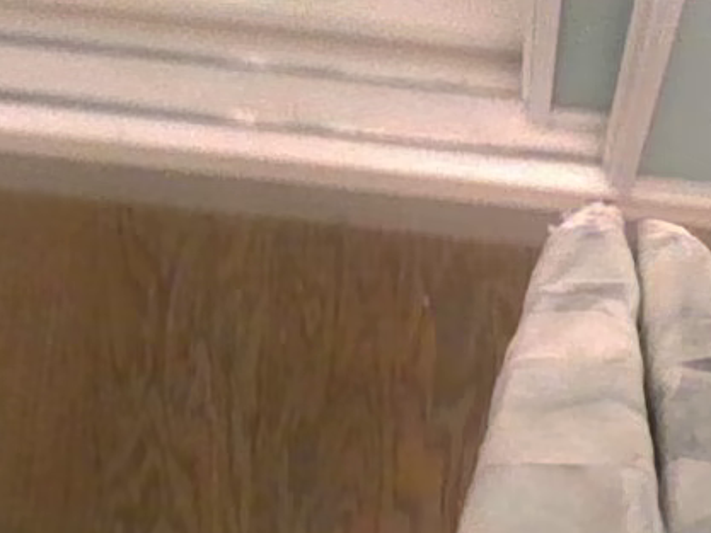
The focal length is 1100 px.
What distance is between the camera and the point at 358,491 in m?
0.674

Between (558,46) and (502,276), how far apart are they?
0.175 meters

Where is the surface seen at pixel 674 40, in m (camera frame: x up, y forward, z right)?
(0.106, 0.503, 0.149)

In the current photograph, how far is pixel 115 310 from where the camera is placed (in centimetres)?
73.2

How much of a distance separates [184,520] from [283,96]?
26.5cm

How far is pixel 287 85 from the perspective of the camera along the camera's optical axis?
0.703 metres

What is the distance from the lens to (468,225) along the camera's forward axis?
71.5 centimetres

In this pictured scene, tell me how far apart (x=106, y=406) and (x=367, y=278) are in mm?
180

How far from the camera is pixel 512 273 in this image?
70.7cm

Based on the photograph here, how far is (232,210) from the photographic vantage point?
2.448ft

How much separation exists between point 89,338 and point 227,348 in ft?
0.286

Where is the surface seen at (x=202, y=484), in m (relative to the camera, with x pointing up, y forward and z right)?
(-0.133, 0.685, -0.091)

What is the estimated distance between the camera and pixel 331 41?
2.331 feet

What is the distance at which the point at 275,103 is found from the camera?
70.0 cm

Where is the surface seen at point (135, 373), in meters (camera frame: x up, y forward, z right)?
(-0.068, 0.715, -0.134)

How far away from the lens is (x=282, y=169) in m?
0.696

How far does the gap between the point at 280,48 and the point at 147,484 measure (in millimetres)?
281
